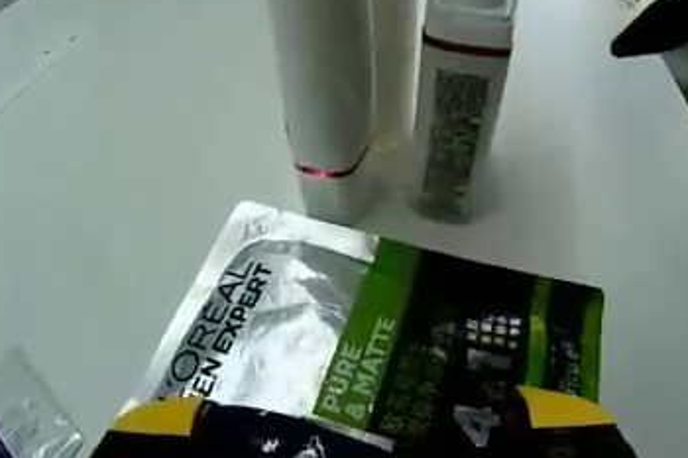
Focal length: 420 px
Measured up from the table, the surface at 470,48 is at 83 millimetres.
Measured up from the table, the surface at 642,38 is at 78 millimetres.
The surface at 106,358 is 0 millimetres above the table.
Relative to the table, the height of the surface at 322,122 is 56 millimetres.
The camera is 138 millimetres above the table.
